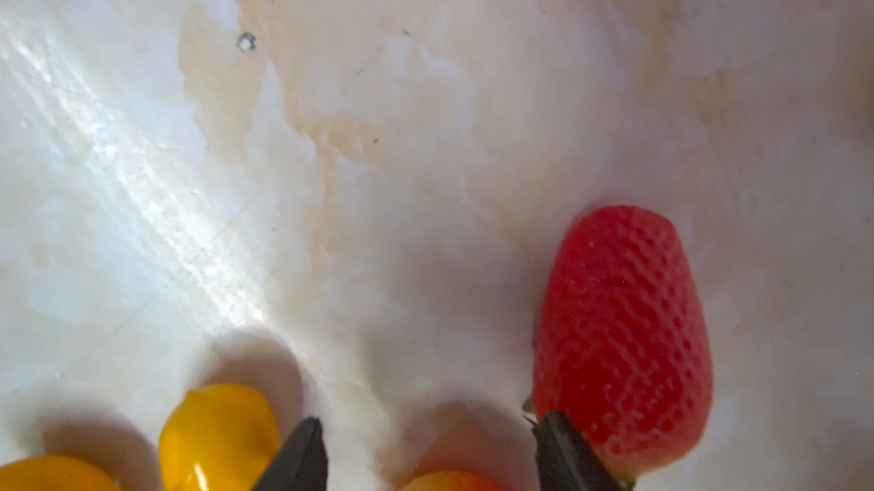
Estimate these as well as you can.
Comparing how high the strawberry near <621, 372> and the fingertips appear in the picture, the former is higher.
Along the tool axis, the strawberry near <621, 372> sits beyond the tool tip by 0.3 in.
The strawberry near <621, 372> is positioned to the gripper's right.
